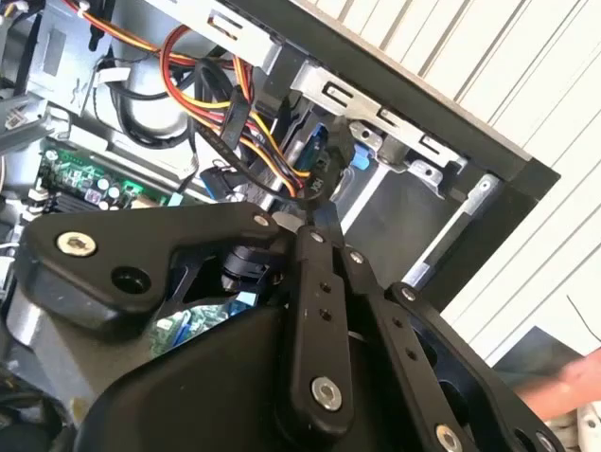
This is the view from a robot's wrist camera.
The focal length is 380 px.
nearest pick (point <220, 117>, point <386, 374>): point <386, 374>
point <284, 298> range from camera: 97 millimetres
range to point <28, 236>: 67 millimetres
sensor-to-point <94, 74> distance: 235 millimetres
